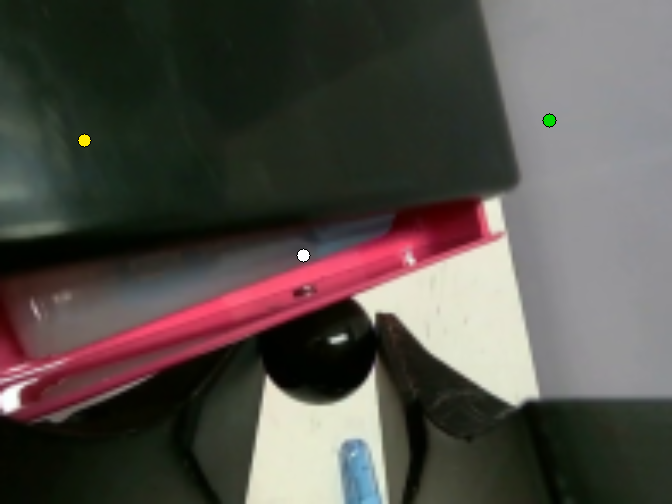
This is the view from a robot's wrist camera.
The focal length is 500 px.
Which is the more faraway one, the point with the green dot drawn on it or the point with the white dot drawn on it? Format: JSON {"estimate": "point with the green dot drawn on it"}
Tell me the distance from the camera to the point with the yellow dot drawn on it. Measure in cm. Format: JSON {"estimate_cm": 6.7}
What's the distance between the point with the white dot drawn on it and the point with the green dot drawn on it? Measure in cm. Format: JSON {"estimate_cm": 52.5}
